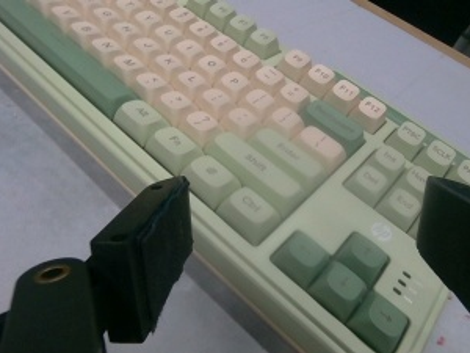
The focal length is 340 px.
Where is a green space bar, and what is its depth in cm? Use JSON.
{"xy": [97, 83], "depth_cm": 16.6}
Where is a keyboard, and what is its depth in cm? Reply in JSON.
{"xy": [176, 87], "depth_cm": 18.4}
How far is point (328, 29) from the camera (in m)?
0.350
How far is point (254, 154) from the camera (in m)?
0.160
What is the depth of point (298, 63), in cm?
21.0
